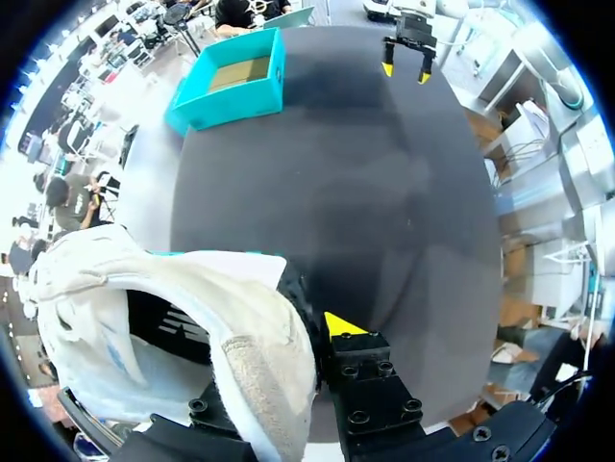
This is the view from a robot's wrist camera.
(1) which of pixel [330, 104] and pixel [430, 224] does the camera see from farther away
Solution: Pixel [330, 104]
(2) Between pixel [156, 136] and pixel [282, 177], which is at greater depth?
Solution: Pixel [156, 136]
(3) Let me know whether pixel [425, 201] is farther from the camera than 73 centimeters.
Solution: No
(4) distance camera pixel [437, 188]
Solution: 44.4 centimeters
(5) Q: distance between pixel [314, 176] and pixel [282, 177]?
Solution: 7.8 centimeters
